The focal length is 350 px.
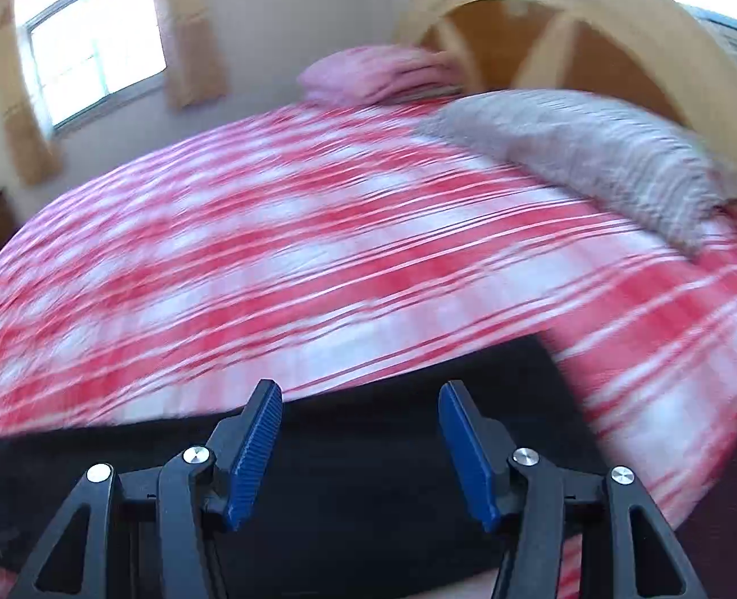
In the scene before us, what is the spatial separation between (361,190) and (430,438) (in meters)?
0.425

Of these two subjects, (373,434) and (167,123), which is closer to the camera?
(373,434)

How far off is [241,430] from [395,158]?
595 mm

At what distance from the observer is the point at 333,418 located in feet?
0.598

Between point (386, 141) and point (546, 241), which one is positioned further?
point (386, 141)

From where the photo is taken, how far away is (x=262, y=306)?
0.316 metres

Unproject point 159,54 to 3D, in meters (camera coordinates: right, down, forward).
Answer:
(-1.241, -1.470, 1.436)

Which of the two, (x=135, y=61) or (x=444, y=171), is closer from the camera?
(x=444, y=171)

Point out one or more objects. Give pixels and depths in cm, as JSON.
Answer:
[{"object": "pants", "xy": [389, 541], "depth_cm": 12.9}, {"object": "folded pink blanket", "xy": [378, 73], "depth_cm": 91.7}, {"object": "striped pillow", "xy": [583, 153], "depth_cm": 38.2}]

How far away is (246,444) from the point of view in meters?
0.082

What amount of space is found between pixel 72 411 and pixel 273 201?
16.51 inches

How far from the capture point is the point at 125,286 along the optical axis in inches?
16.09

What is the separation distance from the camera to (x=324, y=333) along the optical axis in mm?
264

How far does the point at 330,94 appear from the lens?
1.068 m

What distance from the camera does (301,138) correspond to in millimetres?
804

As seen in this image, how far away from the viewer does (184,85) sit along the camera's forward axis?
157.7 cm

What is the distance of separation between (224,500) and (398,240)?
0.339 m

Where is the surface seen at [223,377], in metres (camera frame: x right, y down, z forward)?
(-0.109, 0.059, 0.245)
